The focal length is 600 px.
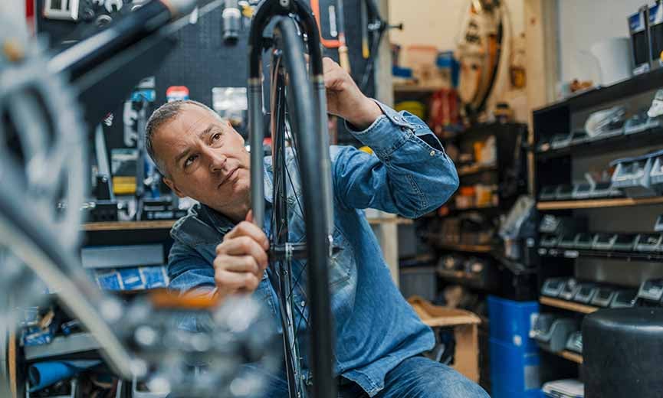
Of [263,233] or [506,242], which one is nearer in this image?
[263,233]

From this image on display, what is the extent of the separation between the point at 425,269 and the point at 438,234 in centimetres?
140

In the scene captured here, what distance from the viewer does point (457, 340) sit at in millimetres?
2996

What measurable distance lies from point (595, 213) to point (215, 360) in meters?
3.21

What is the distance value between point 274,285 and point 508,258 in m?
2.88

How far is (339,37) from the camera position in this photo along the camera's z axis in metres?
2.76

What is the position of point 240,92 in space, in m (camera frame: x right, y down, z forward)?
(-0.42, -0.49, 2.73)

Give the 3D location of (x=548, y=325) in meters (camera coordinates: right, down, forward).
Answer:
(1.23, 0.72, 3.39)

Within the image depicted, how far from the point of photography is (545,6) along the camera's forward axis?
3988mm

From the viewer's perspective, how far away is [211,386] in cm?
67

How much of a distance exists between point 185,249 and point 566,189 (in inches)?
96.6

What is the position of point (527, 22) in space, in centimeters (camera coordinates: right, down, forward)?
(139, -125, 424)

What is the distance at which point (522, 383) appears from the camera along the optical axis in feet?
11.3

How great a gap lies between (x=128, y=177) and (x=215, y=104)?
0.50 m

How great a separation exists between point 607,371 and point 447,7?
4750mm

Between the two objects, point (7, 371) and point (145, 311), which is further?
point (7, 371)

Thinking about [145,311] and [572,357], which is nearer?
[145,311]

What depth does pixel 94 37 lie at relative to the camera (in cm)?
72

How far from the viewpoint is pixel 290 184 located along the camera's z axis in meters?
1.30

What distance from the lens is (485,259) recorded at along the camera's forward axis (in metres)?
4.66

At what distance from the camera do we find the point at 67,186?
1.73ft

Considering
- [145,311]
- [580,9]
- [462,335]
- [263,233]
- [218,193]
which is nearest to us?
[145,311]

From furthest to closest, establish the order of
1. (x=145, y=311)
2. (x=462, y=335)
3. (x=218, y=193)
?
(x=462, y=335), (x=218, y=193), (x=145, y=311)
